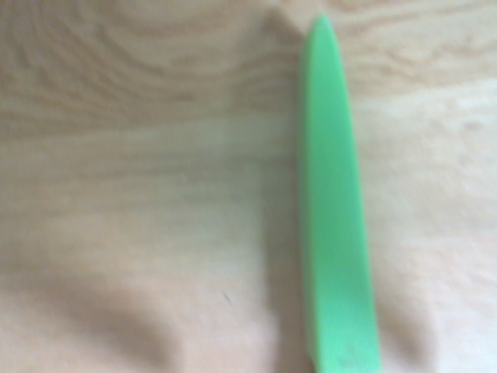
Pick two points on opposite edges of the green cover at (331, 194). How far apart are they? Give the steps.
Physical span ≈ 2.0 cm
Opposite edges: (299, 198), (360, 192)
Span in pixels = √((360 - 299)² + (198 - 192)²) = 61 px
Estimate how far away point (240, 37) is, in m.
0.16
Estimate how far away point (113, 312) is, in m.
0.16
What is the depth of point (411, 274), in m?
0.16
